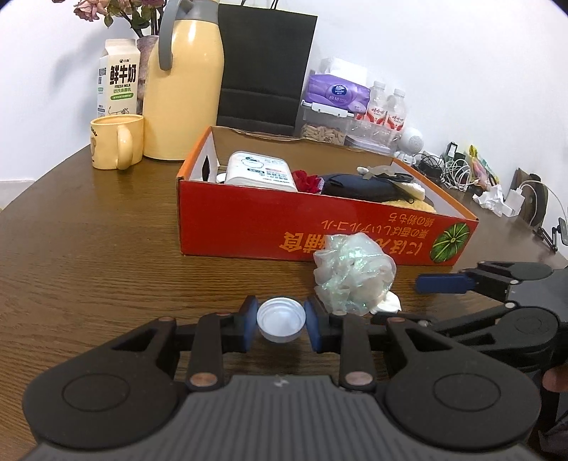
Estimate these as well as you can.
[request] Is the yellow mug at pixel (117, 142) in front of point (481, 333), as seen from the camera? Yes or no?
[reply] No
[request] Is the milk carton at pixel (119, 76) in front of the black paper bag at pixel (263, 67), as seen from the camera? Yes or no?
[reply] Yes
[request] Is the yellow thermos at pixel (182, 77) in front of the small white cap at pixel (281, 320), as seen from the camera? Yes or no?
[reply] No
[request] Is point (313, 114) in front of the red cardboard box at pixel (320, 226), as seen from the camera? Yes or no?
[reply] No
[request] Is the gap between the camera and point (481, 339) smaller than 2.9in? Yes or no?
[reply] No
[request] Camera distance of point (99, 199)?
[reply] 27.2cm
